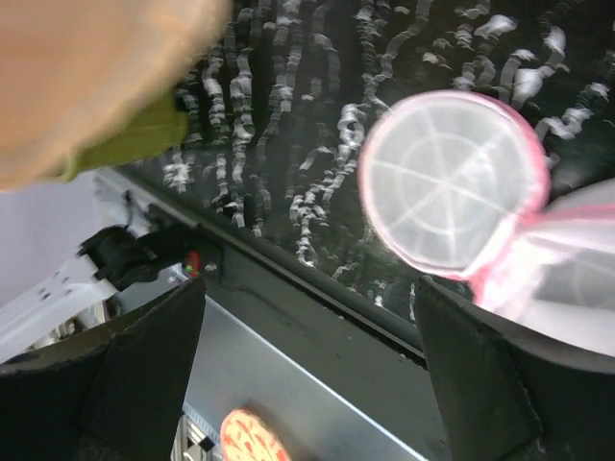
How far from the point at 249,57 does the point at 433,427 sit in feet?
1.57

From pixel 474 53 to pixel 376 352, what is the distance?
0.33 meters

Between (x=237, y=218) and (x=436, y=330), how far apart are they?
44.4cm

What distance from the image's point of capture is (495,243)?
299mm

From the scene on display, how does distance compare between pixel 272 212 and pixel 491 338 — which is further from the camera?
pixel 272 212

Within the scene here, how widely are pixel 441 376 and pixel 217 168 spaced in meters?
0.47

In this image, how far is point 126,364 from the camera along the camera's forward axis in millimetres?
87

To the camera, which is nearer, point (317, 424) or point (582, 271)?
point (582, 271)

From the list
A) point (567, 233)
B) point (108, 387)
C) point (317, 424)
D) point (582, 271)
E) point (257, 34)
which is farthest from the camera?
point (317, 424)

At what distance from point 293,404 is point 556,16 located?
562 mm

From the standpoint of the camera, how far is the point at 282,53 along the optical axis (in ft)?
1.34

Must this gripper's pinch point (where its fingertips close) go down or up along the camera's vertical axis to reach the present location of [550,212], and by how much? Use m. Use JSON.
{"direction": "up", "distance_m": 0.035}

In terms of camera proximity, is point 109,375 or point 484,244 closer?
point 109,375

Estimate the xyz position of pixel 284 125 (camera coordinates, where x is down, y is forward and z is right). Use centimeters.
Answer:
(-12.6, 43.5, -3.1)

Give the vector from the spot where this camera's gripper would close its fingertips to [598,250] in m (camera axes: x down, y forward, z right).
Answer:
(-0.010, 0.079, 0.177)

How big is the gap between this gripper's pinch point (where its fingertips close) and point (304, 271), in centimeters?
34.1

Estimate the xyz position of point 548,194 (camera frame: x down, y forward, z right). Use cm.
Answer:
(-3.2, 29.4, 18.7)

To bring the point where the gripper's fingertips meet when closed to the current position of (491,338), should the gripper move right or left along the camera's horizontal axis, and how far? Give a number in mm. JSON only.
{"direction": "right", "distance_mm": 43}

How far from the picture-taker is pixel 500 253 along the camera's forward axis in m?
0.29

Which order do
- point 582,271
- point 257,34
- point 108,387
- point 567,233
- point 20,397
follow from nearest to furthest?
point 20,397
point 108,387
point 567,233
point 582,271
point 257,34

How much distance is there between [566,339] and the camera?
27.9 cm

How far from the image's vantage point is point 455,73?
12.17 inches

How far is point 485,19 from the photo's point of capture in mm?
285

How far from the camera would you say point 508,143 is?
0.935 ft

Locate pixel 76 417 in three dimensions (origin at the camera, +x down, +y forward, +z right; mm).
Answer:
(34, 68, -43)

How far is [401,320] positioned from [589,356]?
357 millimetres

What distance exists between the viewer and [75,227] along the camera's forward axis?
804 millimetres
